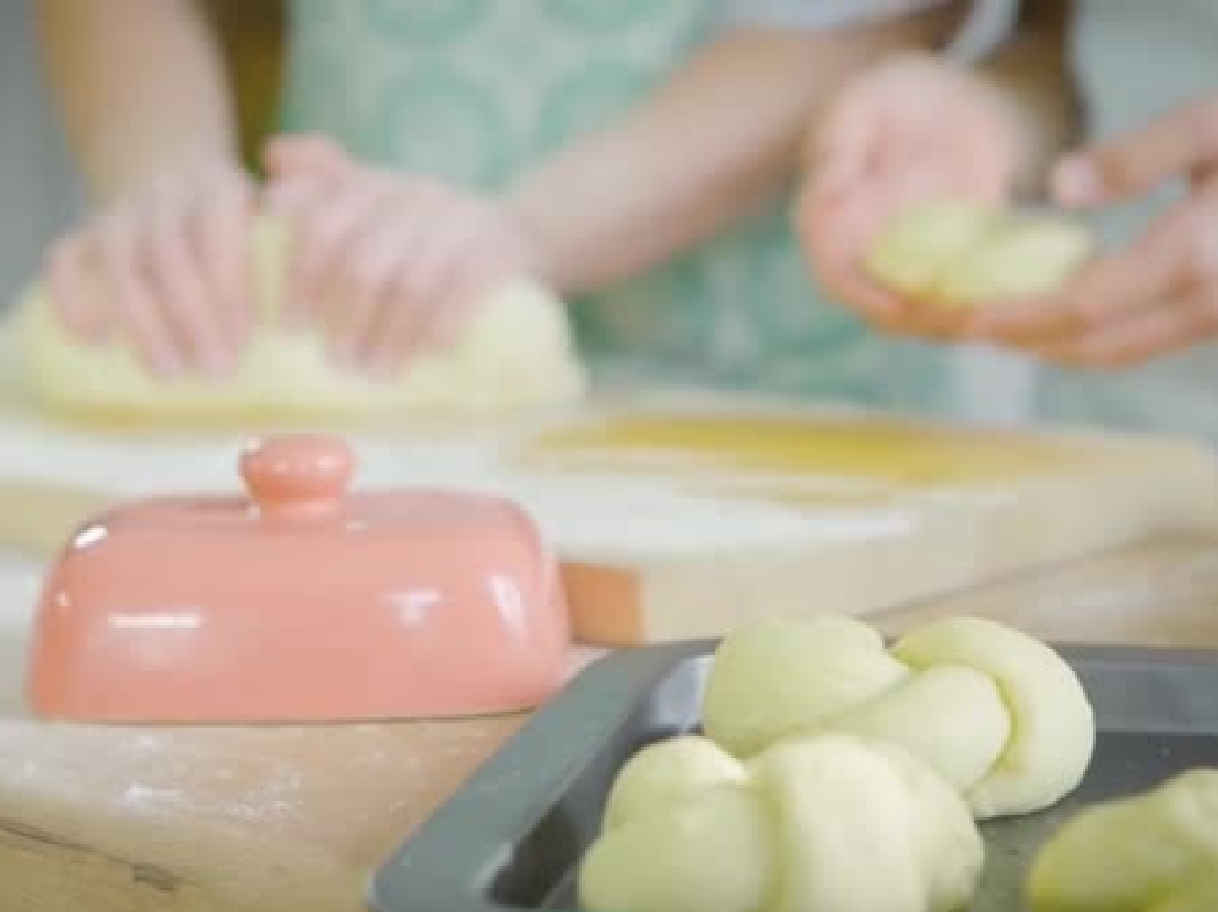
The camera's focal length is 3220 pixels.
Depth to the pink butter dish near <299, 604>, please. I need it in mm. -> 985 mm
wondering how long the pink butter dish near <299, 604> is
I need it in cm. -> 16.0 cm
